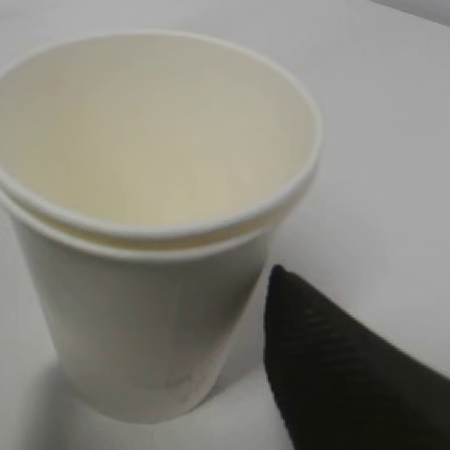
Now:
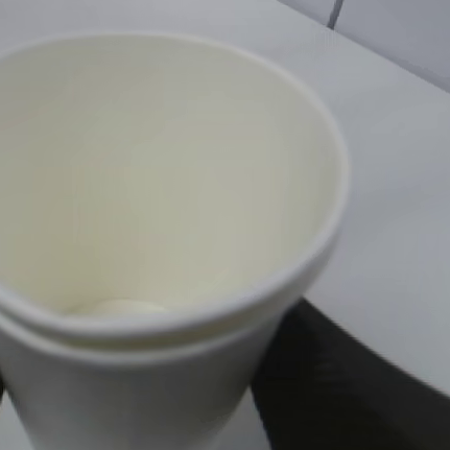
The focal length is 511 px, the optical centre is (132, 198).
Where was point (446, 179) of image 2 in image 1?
[328, 50]
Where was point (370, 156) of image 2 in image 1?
[262, 42]
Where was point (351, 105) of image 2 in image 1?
[239, 7]
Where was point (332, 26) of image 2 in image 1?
out of view
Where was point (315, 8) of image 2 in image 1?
out of view
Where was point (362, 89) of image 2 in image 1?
out of view
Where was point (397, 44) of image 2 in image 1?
out of view
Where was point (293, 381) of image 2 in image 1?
on the gripper
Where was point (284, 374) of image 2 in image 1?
on the gripper
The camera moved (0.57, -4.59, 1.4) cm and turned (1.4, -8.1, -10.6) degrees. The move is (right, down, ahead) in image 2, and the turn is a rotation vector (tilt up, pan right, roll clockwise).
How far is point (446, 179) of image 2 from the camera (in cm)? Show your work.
In image 1: (328, 50)
Lens distortion: small
With the camera's turn undone = (328, 50) rotated by (-1.4, 8.1, 10.6) degrees = (439, 101)
Shift in y = 101 - 179 = -78 px
Pixels from centre = 101 - 198 = -97 px
Depth = (focal length * move down - pixels from centre * move ahead) / shift = (511 * (-4.59) - (-97) * 1.4) / (-78) = (-2345.49 - (-135.8)) / (-78) = -2209.69 / (-78) = 28.3 cm
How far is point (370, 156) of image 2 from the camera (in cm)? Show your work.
In image 1: (262, 42)
Lens distortion: small
With the camera's turn undone = (262, 42) rotated by (-1.4, 8.1, 10.6) degrees = (368, 82)
Shift in y = 82 - 156 = -74 px
Pixels from centre = 82 - 198 = -116 px
Depth = (focal length * move down - pixels from centre * move ahead) / shift = (511 * (-4.59) - (-116) * 1.4) / (-74) = (-2345.49 - (-162.4)) / (-74) = -2183.09 / (-74) = 29.5 cm
